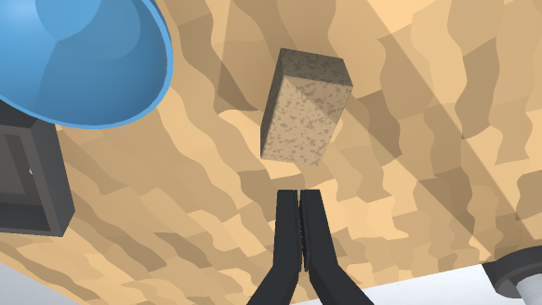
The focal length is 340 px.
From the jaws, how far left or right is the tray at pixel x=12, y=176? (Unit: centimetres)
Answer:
left by 21.5 centimetres
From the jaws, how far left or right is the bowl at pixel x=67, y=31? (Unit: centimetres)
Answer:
left by 12.5 centimetres
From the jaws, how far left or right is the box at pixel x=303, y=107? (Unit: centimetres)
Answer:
right by 1.0 centimetres
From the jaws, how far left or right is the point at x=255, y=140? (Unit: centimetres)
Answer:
left by 2.1 centimetres
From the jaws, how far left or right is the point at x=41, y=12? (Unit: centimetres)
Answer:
left by 13.5 centimetres
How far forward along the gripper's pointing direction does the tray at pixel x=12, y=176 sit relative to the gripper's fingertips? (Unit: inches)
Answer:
4.4 inches
